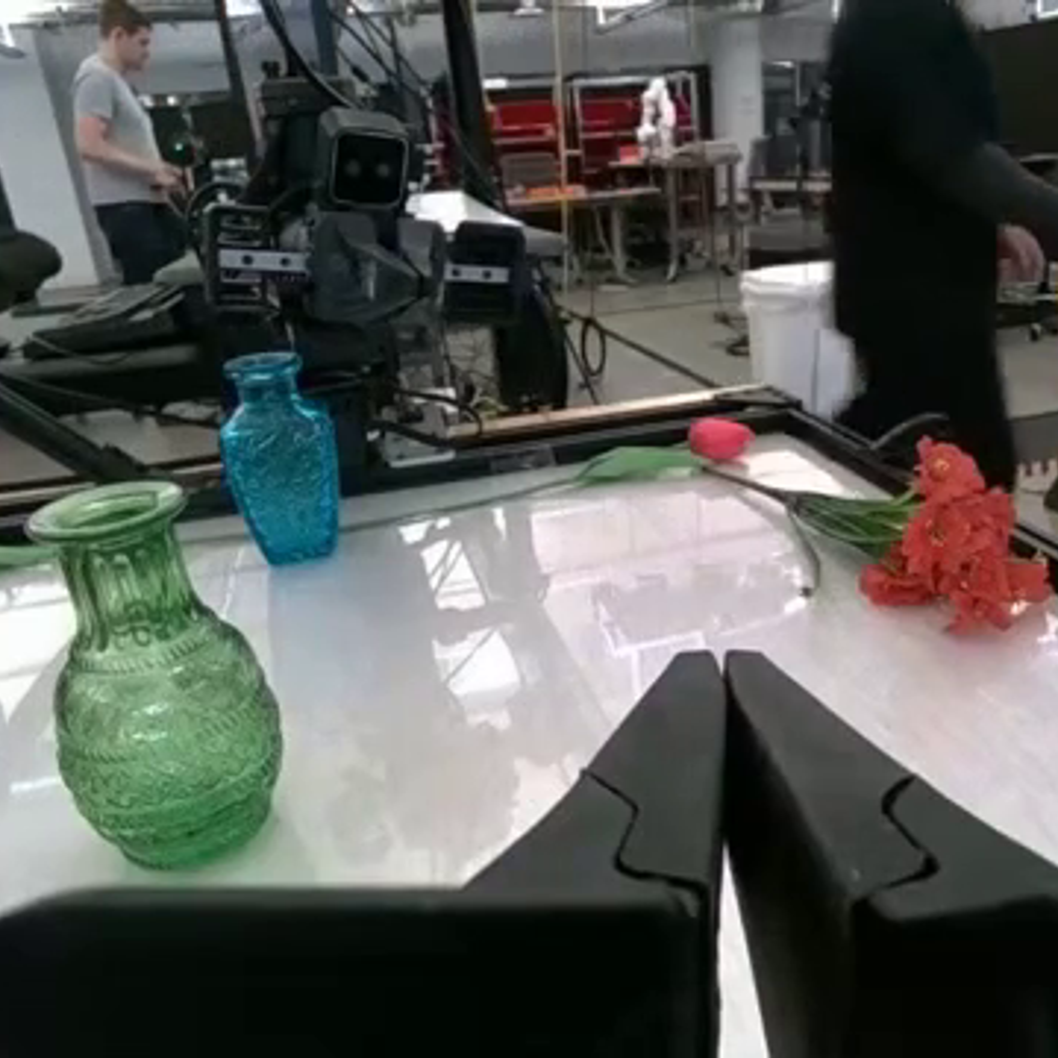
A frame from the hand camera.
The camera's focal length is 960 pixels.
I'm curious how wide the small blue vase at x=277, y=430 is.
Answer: 6.4 cm.
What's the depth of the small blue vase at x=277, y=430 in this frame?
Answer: 57.3 cm.
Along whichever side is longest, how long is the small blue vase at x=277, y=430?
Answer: 12.9 cm.
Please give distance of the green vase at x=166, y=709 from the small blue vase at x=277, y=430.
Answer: 28.8 cm.
